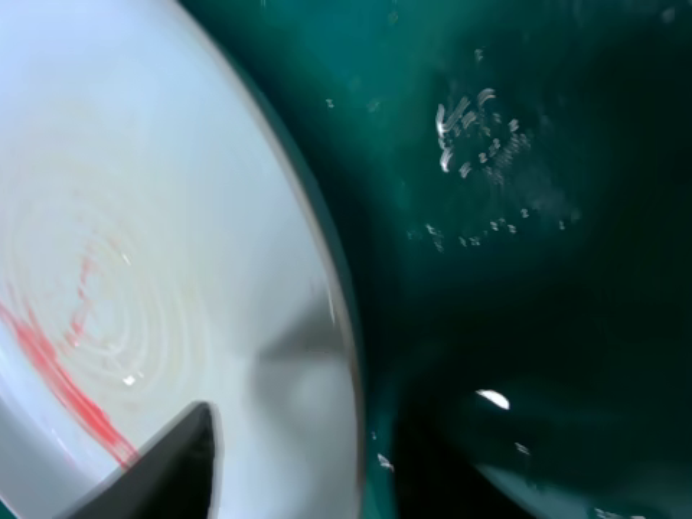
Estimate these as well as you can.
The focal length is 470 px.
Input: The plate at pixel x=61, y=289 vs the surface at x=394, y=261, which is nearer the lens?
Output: surface at x=394, y=261
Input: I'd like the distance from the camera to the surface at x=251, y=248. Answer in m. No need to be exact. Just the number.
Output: 0.09
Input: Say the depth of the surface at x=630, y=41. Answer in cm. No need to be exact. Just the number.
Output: 7
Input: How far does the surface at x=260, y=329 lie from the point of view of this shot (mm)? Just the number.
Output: 98
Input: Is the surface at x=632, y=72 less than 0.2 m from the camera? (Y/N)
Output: Y
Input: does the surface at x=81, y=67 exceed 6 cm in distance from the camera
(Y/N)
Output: Y
